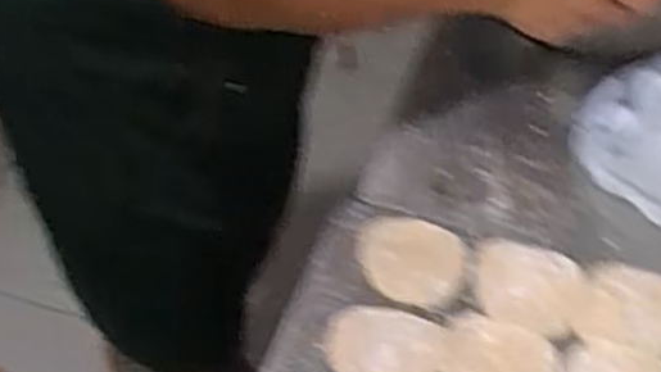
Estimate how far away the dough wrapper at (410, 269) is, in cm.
70.5
